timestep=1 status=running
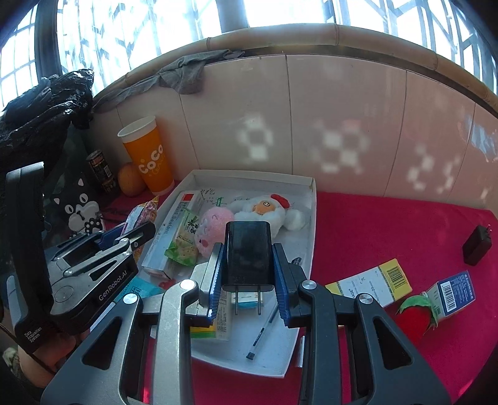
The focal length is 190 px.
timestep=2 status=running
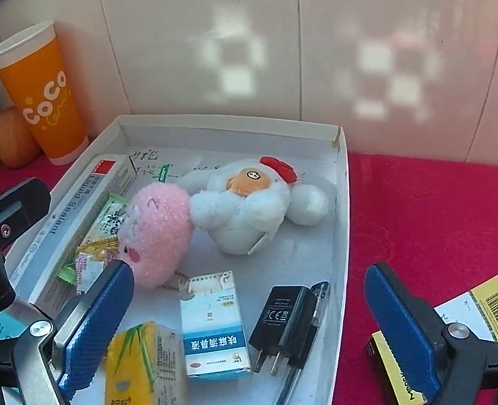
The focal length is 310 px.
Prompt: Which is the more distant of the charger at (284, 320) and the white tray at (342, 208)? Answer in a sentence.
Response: I think the white tray.

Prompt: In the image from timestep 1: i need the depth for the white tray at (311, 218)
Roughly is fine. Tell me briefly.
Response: 0.27 metres from the camera.

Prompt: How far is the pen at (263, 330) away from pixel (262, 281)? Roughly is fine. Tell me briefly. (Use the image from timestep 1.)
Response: 0.14 metres or so.

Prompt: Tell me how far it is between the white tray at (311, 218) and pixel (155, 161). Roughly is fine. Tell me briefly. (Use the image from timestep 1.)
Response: Looks like 0.31 metres.

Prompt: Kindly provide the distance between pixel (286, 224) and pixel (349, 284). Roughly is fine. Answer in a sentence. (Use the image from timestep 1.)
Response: My estimate is 0.13 metres.

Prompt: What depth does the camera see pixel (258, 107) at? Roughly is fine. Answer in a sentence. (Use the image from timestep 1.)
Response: It's roughly 0.29 metres from the lens.

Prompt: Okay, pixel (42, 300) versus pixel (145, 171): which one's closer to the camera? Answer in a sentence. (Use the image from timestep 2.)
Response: That would be pixel (42, 300).

